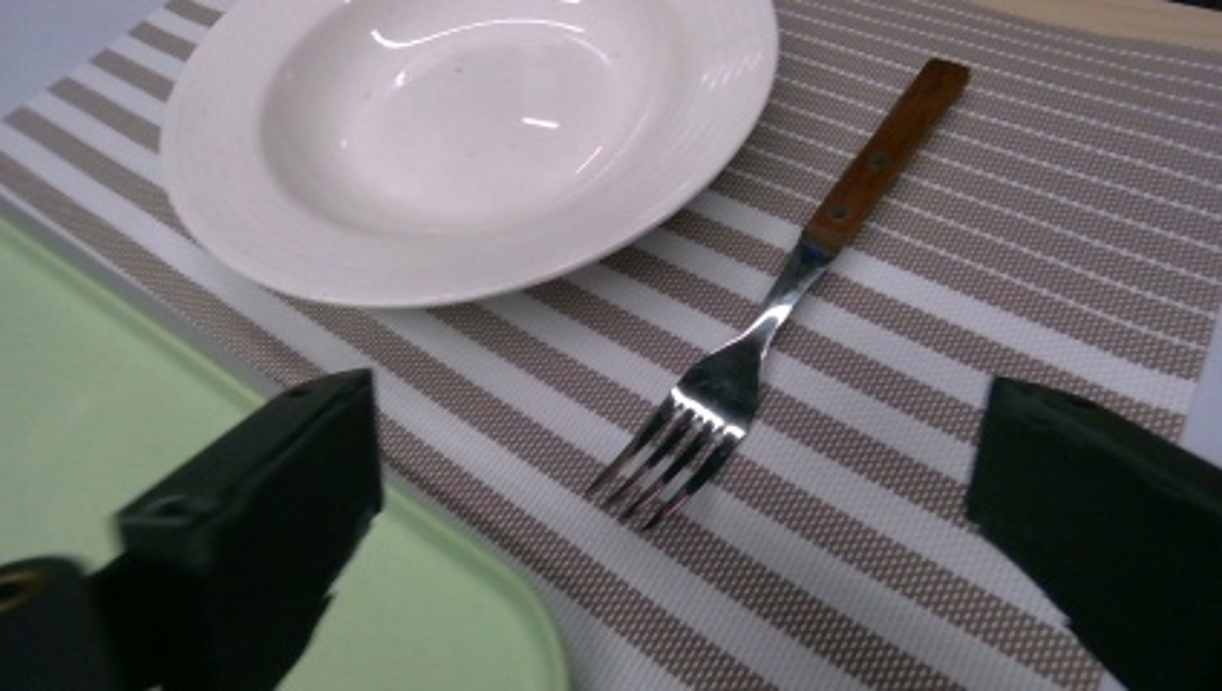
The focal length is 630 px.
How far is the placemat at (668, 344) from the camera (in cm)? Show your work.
Physical size ≈ 29.8 cm
Edge pixels: (220, 344), (1206, 344)
Size in pixels = 1206 − 220 = 986 px
Depth = focal length × physical size ÷ size in pixels = 630 × 29.8 ÷ 986 = 19.0 cm
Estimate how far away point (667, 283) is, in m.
0.201
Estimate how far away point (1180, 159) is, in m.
0.203
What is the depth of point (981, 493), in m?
0.088
